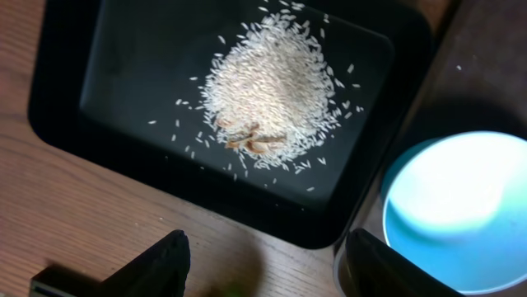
Left or right: which way must the jaws travel to line up with the blue bowl at <478, 264>? Reply in plain English.
=> It's right for the blue bowl at <478, 264>.
What forward advance puts the fingertips level with the blue bowl at <478, 264> in mm? Reply in plain English.
=> Roughly 81 mm ahead of the tips.
